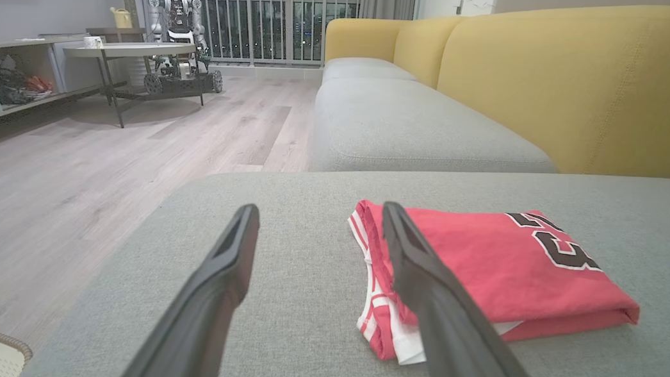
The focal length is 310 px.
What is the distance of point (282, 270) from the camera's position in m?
0.301

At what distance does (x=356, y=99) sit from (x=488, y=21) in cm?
66.0

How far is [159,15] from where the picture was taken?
2488 millimetres

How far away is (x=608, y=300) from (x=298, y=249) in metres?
0.265

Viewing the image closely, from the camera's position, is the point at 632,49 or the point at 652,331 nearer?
the point at 652,331

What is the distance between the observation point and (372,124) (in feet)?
2.691

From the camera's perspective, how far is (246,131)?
6.310 ft

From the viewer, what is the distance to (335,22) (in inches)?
111.55

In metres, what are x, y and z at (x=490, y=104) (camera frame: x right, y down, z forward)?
(0.550, -0.297, 1.127)

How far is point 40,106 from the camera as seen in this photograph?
2.265 m

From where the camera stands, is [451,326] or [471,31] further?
[471,31]

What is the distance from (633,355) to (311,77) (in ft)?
13.058

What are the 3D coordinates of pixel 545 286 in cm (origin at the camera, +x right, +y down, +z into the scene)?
(16.7, 7.8, 25.3)

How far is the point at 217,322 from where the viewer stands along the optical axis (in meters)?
0.067

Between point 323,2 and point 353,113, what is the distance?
3.407 metres

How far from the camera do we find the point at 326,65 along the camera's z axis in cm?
255.8

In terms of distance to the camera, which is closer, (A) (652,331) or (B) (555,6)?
(A) (652,331)

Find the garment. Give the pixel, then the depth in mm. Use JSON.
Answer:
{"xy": [498, 267], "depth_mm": 261}
